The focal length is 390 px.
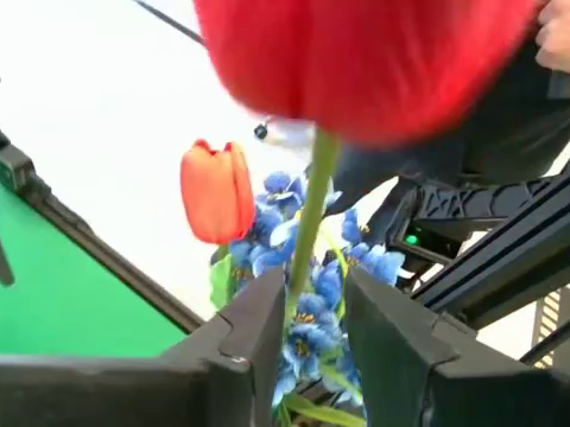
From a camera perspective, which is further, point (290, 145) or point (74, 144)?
point (290, 145)

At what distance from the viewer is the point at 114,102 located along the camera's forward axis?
1.81 meters

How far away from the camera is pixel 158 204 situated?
152.2cm

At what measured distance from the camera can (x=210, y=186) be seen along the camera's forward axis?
0.17 meters

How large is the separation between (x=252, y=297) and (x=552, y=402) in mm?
57

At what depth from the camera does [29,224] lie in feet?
1.49

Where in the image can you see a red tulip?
(363, 53)

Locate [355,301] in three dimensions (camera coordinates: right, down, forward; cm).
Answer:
(1.6, 2.0, 8.9)

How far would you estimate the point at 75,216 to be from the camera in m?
0.48

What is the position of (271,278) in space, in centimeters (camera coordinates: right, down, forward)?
(-0.4, 1.6, 9.7)

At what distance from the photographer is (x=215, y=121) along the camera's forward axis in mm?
1952

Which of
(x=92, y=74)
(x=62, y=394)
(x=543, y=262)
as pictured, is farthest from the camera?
(x=92, y=74)

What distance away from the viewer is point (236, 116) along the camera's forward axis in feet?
6.66

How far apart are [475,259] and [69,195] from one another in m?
1.54

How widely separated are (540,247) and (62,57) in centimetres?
229.7

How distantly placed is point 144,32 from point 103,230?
1473 millimetres

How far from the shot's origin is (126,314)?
1.405ft

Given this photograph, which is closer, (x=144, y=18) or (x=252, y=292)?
(x=252, y=292)
